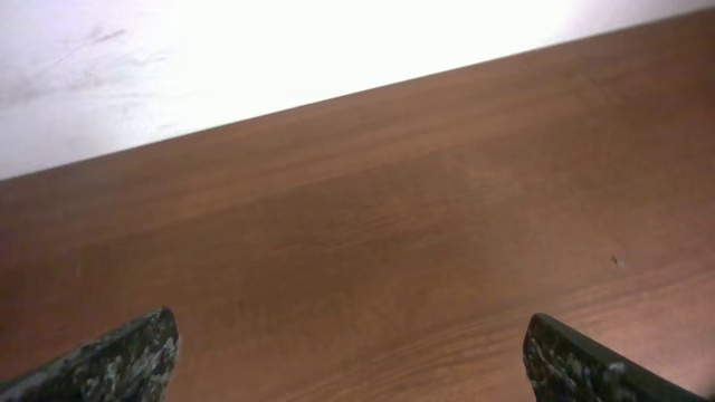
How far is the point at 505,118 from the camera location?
21.62 inches

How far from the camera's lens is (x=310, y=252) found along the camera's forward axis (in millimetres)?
449

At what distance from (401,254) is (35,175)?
0.541m

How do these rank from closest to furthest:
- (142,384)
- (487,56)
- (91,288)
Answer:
(142,384), (91,288), (487,56)

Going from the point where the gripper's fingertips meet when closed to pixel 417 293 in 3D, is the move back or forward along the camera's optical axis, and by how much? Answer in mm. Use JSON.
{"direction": "forward", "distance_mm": 324}

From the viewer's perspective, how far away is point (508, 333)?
0.392 metres

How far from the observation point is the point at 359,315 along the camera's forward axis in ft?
1.340

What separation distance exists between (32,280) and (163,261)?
16.1 centimetres

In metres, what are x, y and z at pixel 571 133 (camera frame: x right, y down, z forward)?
(0.314, -0.101, 0.531)

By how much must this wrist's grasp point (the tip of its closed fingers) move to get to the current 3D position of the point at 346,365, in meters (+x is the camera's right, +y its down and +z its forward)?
(-0.011, 0.139, 0.286)

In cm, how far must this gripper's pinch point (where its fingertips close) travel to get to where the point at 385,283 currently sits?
33.9

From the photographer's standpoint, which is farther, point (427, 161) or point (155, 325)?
point (427, 161)

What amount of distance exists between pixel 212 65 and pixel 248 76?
4.9 centimetres

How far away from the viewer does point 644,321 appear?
393mm

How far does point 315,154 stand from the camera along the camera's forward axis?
526 millimetres

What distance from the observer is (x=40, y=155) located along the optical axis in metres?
0.508

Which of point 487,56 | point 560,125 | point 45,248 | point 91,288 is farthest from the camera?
point 487,56

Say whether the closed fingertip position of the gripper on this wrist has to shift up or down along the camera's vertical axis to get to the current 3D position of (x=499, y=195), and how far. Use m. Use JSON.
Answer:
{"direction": "up", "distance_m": 0.041}

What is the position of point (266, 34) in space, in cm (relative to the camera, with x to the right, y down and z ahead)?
(-11.7, -21.4, 46.0)

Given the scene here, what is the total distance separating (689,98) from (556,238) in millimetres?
356

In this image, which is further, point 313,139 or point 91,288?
point 313,139

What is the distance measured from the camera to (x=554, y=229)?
453mm

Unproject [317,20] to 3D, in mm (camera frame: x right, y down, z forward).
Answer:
(-52, -234, 466)

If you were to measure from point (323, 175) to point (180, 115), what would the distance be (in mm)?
228

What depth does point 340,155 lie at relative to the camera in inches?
20.62

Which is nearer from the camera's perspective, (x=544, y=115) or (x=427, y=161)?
(x=427, y=161)

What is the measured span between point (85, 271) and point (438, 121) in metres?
0.517
